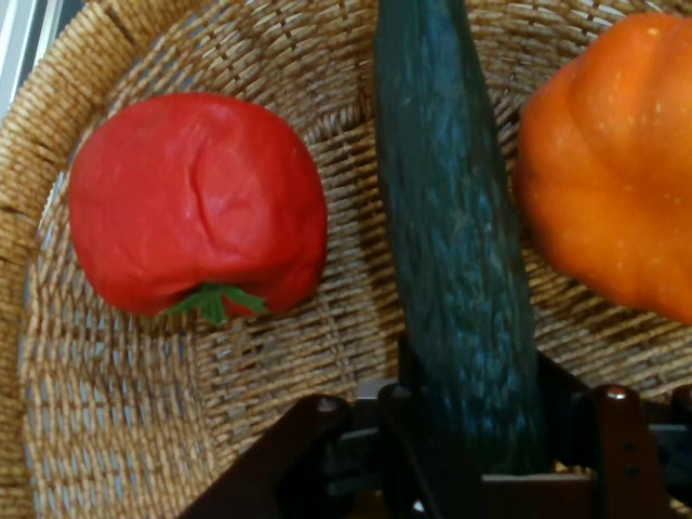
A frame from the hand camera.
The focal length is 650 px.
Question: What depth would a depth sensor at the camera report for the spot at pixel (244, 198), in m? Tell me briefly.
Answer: It's roughly 0.184 m from the lens.

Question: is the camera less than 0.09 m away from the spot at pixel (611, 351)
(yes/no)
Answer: No

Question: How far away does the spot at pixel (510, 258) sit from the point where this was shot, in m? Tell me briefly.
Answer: 0.148 m.

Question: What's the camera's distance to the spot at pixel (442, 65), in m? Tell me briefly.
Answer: Looks like 0.150 m.

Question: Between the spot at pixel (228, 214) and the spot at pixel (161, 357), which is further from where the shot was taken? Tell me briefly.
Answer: The spot at pixel (161, 357) is deeper.

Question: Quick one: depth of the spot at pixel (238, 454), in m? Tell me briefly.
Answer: Its depth is about 0.227 m.

